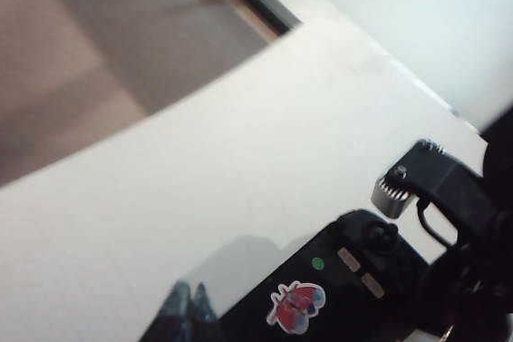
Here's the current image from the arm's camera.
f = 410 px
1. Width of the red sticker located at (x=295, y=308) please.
3.4 cm
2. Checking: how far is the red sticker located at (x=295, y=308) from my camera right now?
29.9 cm
